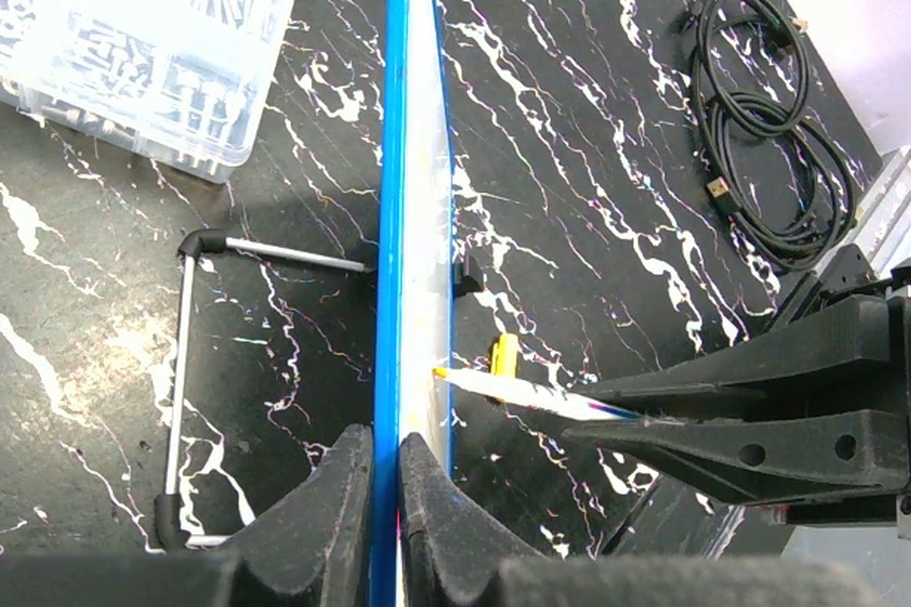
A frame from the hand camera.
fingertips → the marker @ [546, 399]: 13cm
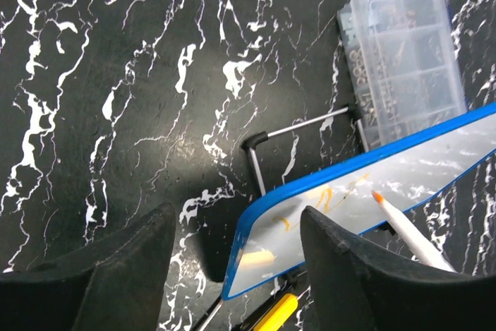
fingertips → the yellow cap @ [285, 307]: 23cm
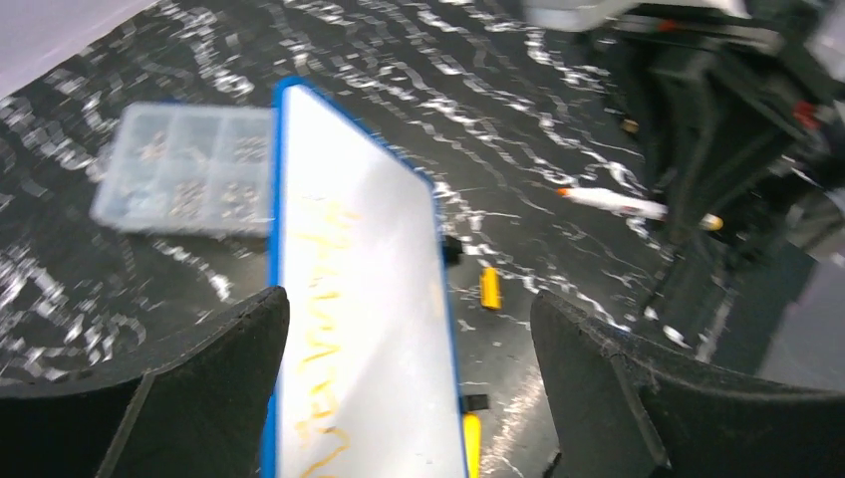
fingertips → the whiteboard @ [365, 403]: 15cm
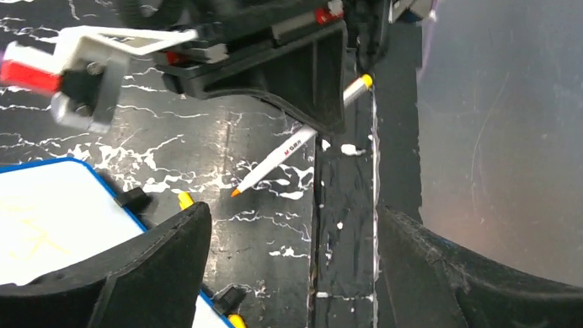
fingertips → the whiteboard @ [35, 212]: 28cm
